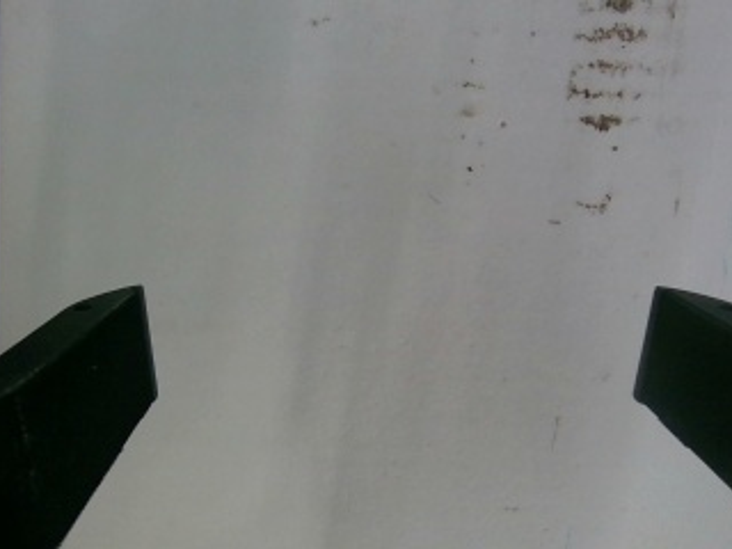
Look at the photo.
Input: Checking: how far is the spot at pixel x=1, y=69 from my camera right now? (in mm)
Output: 185 mm
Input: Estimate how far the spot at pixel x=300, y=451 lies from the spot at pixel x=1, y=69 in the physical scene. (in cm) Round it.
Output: 19 cm
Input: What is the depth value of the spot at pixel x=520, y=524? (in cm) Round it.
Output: 22 cm
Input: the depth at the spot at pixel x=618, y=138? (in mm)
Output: 203 mm
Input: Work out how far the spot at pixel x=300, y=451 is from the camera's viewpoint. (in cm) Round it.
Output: 21 cm
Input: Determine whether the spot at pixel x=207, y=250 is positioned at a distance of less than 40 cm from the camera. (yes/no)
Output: Yes
